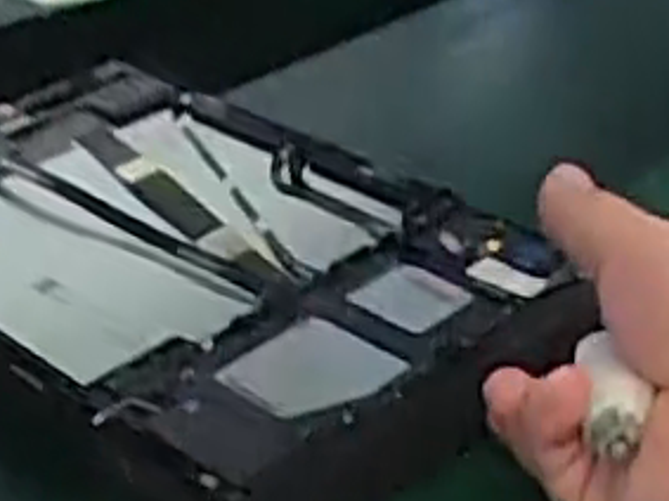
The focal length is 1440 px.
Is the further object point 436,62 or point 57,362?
point 436,62

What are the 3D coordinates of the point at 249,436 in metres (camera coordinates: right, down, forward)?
(-0.022, 0.048, 0.368)

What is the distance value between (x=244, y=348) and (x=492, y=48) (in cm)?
31.7

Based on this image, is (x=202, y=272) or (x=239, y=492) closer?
(x=239, y=492)

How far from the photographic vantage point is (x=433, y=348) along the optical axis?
396 millimetres

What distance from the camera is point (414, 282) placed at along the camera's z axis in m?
0.43

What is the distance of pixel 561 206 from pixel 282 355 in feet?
0.29

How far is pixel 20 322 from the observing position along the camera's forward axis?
16.60 inches

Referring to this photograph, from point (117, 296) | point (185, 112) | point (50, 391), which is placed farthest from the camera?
point (185, 112)

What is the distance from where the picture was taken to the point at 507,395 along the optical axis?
0.35 meters

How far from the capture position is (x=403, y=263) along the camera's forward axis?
1.445 ft

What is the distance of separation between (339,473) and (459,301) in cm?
8.3

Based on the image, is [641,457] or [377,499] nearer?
[641,457]

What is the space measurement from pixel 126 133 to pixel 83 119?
0.02 meters

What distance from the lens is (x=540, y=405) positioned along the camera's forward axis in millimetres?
337

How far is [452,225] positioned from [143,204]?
10.5 centimetres

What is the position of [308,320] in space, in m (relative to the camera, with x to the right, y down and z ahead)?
(-0.008, 0.020, 0.415)

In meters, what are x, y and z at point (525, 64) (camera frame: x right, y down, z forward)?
(0.093, -0.089, 0.707)

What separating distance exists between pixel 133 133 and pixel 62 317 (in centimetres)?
11.6

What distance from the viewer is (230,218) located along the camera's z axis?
1.539ft

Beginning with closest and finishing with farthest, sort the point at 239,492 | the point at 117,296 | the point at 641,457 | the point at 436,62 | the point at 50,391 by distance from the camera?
1. the point at 641,457
2. the point at 239,492
3. the point at 50,391
4. the point at 117,296
5. the point at 436,62

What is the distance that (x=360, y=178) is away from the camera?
19.12 inches

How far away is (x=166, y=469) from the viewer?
362 millimetres
